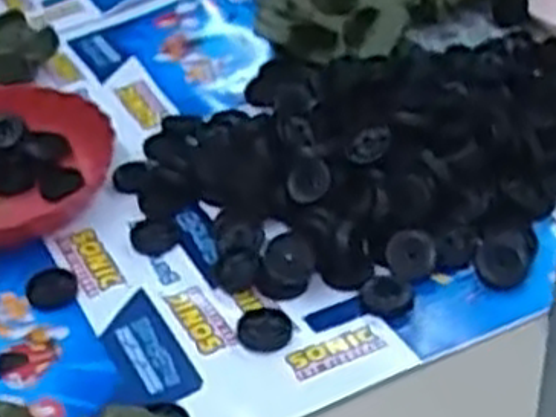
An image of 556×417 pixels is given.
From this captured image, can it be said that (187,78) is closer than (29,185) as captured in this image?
No

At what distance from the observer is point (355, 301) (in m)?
0.853

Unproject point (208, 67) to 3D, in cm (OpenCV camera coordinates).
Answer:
(-7.8, -15.7, 116.0)

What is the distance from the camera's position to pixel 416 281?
86.5 cm

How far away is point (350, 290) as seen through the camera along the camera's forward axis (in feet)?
2.826

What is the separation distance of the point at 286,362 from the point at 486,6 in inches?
23.69

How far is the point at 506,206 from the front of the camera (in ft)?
3.003

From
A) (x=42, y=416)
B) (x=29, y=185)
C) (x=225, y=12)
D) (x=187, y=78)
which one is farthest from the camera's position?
(x=225, y=12)

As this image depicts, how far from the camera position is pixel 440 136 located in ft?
3.036

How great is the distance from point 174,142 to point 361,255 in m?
0.246

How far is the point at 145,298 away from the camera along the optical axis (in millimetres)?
876

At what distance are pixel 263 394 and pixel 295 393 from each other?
0.024 m

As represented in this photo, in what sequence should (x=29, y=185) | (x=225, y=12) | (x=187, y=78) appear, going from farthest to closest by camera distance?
(x=225, y=12)
(x=187, y=78)
(x=29, y=185)

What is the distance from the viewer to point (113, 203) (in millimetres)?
977

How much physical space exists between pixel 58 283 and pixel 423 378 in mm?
324

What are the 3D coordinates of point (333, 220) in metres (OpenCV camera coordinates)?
(0.046, 0.010, 0.868)

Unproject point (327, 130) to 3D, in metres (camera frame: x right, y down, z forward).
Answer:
(0.047, -0.073, 0.981)

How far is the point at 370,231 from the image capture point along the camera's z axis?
2.907ft

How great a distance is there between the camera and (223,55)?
3.877 ft

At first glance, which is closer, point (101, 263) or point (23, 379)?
point (23, 379)

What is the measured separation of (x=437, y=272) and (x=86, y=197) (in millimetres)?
320

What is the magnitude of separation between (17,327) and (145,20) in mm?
516

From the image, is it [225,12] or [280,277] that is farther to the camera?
[225,12]
